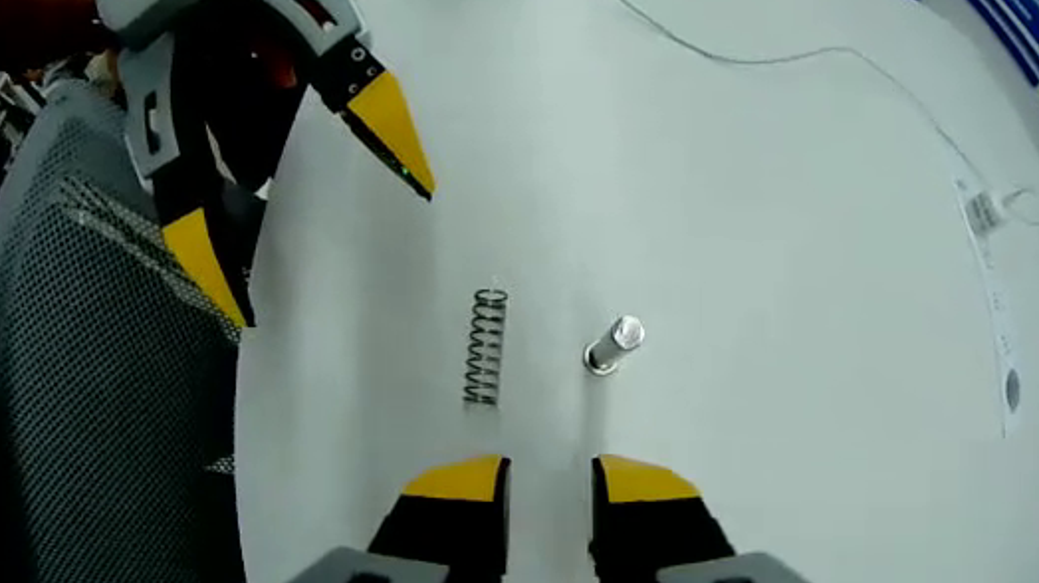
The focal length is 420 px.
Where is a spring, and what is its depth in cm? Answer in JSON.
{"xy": [480, 387], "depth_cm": 18.1}
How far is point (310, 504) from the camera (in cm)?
15.3
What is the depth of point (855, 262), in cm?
21.9
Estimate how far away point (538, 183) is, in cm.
22.6
